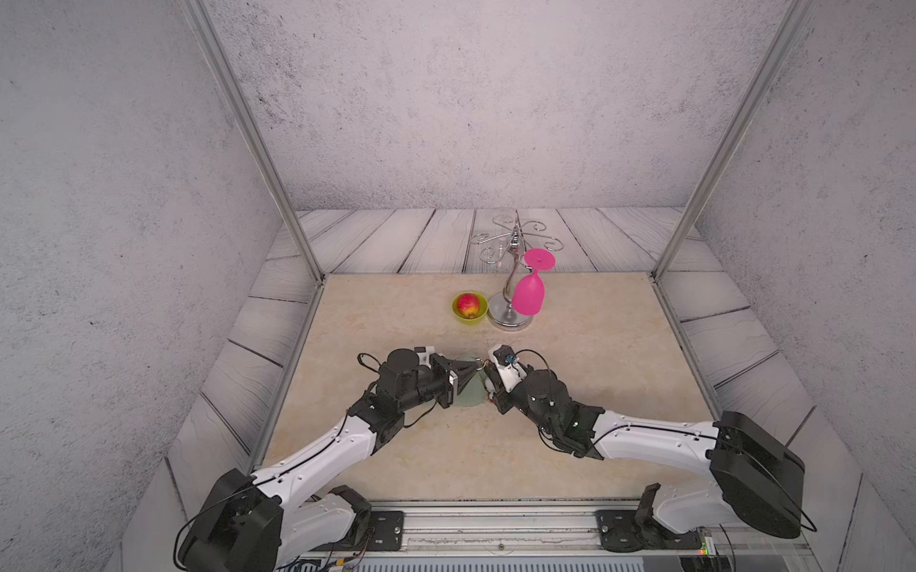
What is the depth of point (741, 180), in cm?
89.6
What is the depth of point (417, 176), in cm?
100.3
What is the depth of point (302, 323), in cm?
116.7
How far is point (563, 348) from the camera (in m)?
1.049
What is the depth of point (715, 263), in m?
0.990
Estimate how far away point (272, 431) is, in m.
0.900
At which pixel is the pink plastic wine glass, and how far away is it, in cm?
(529, 291), 91.1 cm
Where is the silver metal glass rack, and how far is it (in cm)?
(514, 234), 90.6 cm
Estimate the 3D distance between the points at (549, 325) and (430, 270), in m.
0.452
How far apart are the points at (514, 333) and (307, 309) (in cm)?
69.2
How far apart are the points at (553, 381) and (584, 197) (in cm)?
65.0
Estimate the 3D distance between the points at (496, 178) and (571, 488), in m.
0.802
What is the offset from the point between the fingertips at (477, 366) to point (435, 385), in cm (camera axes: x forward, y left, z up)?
-8.1, 8.2, -2.1
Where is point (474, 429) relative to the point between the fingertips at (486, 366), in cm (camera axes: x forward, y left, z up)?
8.6, 2.4, -17.0
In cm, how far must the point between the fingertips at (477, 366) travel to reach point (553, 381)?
20.8
